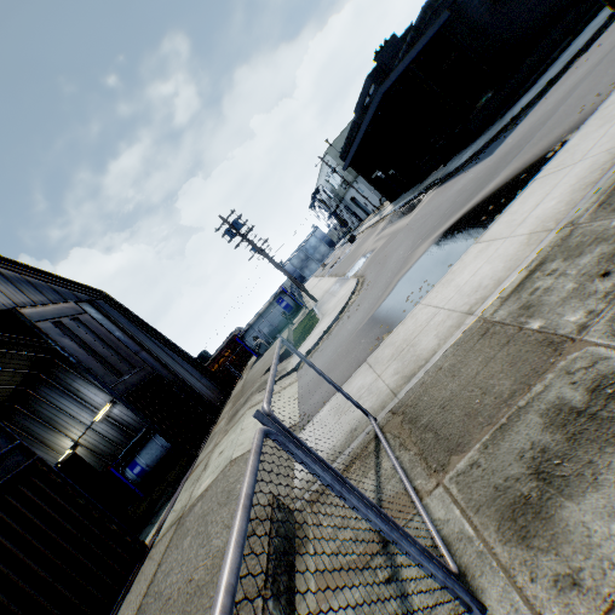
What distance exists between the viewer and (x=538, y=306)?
5291mm

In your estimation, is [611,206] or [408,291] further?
[408,291]

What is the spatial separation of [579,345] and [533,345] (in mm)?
612

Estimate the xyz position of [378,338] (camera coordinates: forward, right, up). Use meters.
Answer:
(10.72, 1.89, -0.85)

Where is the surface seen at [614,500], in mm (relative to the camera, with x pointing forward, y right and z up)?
(2812, 2086, -1324)

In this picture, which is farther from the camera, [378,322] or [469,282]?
[378,322]

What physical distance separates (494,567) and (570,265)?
156 inches

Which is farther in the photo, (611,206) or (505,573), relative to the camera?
(611,206)

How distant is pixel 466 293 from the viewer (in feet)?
24.7

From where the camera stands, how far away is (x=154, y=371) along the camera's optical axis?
21178mm

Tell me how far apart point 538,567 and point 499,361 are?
8.59 ft

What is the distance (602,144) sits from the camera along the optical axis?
751 cm

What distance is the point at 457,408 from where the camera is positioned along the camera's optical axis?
506cm

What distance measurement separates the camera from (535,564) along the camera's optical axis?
9.49 feet

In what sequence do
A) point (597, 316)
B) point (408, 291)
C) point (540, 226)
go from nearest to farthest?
1. point (597, 316)
2. point (540, 226)
3. point (408, 291)

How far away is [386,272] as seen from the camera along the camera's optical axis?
1656 cm

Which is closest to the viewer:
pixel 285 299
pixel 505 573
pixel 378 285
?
pixel 505 573

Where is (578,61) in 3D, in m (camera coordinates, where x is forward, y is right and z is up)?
(16.12, 10.52, 9.64)

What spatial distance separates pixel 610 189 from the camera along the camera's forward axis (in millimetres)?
6041

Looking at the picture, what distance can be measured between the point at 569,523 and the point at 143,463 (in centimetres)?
2567

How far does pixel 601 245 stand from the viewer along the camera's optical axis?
5.19 metres

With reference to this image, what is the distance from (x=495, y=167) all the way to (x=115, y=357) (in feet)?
61.5

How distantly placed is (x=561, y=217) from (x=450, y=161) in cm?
1999
